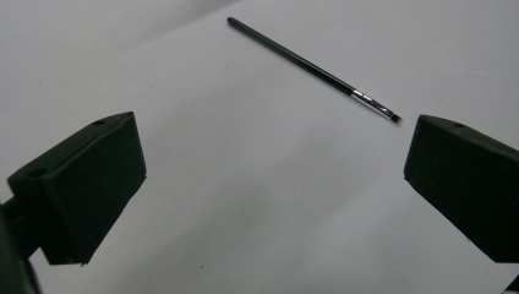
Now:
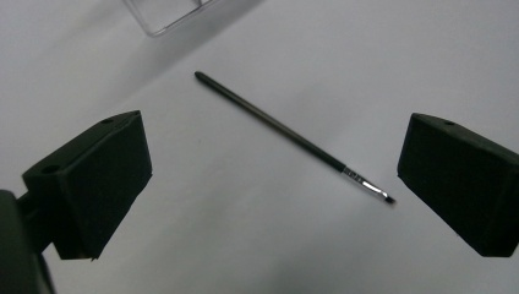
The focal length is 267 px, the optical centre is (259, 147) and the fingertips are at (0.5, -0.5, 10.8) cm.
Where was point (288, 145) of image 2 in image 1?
[310, 77]
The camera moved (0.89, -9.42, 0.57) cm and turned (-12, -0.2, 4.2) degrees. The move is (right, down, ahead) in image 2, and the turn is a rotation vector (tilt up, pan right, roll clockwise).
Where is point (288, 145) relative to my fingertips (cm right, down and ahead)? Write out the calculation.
Match in image 1: (310, 77)
Lens distortion: small
With the camera's turn undone = (310, 77) rotated by (12, 0.2, -4.2) degrees = (307, 9)
Disparity in y = 9 - 145 = -136 px
Pixels from centre = 9 - 147 = -138 px
Depth = (focal length * move down - pixels from centre * move ahead) / disparity = (267 * (-9.42) - (-138) * 0.57) / (-136) = (-2515.14 - (-78.66)) / (-136) = -2436.48 / (-136) = 17.9 cm
Right of the camera = (x - centre x) * depth / focal length = (288 - 259) * 17.9 / 267 = 1.9 cm
Down from the camera = (y - centre y) * depth / focal length = (145 - 147) * 17.9 / 267 = -0.1 cm
Offset = (right, down, depth) - fingertips = (1.9, -0.1, 17.9) - (0.5, -0.5, 10.8) = (1.4, 0.4, 7.1) cm
Is that point where the fingertips would close? no
